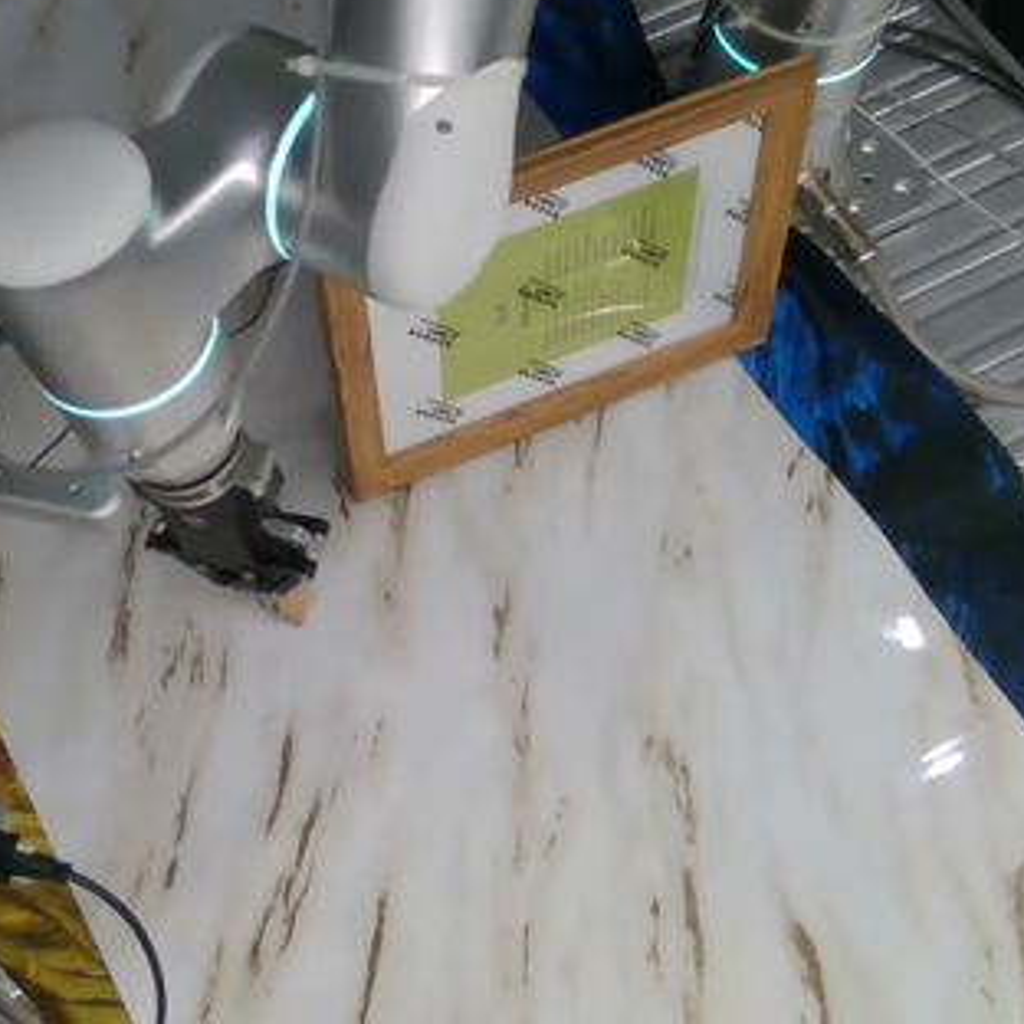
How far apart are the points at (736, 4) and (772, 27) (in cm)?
3.2
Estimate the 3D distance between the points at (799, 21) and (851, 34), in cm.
4.1
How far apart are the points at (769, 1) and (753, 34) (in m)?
0.04
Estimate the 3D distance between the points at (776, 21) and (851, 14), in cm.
5.0
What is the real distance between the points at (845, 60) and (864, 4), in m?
0.06
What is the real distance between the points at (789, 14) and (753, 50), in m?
0.05
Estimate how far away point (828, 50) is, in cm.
104.8
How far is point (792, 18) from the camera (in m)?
1.03
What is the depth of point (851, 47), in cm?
105.2
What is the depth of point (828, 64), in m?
1.06
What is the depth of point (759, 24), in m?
1.05
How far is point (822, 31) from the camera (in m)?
1.03
